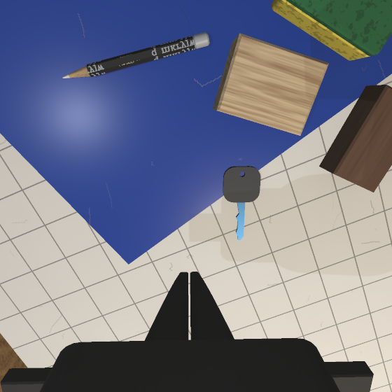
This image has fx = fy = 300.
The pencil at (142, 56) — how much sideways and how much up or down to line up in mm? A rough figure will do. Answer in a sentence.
The end effector points straight at the pencil at (142, 56) after shifting 28 mm to the left and 122 mm up.

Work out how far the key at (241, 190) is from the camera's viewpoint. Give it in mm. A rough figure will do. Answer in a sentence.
From where the picture was taken, the key at (241, 190) is about 221 mm away.

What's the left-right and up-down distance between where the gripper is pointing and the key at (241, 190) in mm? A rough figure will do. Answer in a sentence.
The lateral and vertical move bringing the gripper in line with the key at (241, 190) is 39 mm to the right and 32 mm up.

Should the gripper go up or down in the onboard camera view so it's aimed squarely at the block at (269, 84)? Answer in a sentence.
In this camera frame, the fingers aim at the block at (269, 84) once they move up.

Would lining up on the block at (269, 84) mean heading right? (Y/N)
Y

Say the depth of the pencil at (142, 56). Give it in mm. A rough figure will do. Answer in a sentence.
In this image, the depth of the pencil at (142, 56) is roughly 186 mm.

